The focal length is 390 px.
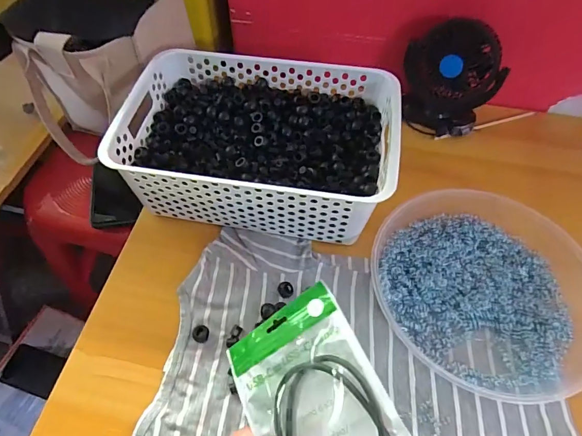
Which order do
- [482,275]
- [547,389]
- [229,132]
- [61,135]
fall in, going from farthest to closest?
1. [61,135]
2. [229,132]
3. [482,275]
4. [547,389]

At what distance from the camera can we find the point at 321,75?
1.621 ft

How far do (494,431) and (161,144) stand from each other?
1.529ft

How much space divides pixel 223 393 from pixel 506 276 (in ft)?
1.074

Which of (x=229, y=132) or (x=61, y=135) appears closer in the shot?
(x=229, y=132)

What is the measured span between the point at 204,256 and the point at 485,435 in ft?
1.083

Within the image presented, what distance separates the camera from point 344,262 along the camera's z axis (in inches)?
17.86

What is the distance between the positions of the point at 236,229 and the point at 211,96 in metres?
0.176

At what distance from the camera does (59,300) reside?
0.965 metres

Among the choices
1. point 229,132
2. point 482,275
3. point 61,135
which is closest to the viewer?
point 482,275

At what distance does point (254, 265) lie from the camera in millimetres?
444

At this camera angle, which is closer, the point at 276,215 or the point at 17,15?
the point at 276,215

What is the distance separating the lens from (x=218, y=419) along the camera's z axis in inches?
14.27

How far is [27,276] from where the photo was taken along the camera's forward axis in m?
0.869

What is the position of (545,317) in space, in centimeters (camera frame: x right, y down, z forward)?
(26.0, 10.3, 41.5)

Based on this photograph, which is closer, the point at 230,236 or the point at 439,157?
the point at 230,236

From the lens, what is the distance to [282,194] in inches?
15.14

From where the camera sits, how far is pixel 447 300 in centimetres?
41.9

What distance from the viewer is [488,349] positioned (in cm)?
40.7

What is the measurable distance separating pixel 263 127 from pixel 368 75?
0.472 feet

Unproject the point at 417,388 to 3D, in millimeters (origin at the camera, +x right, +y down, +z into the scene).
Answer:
(122, 167, 385)

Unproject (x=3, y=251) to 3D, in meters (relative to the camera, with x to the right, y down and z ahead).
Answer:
(-0.625, 0.073, 0.798)

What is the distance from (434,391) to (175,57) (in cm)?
49.2
